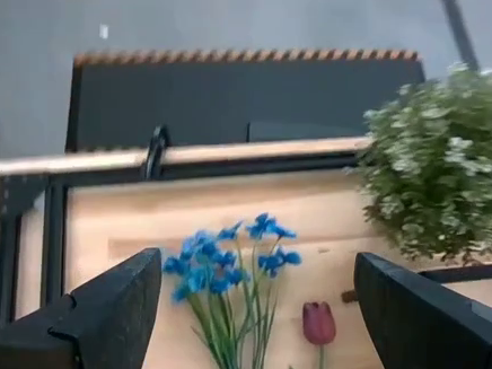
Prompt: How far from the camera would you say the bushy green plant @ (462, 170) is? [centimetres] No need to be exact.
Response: Maybe 28 centimetres.

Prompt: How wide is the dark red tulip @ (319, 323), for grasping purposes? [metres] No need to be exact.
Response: Looks like 0.03 metres.

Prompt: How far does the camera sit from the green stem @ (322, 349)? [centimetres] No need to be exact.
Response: 42 centimetres, roughly.

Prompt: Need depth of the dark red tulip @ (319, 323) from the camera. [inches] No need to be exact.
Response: 16 inches.

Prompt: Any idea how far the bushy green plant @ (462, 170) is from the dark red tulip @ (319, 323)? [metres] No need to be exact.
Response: It comes to 0.22 metres.

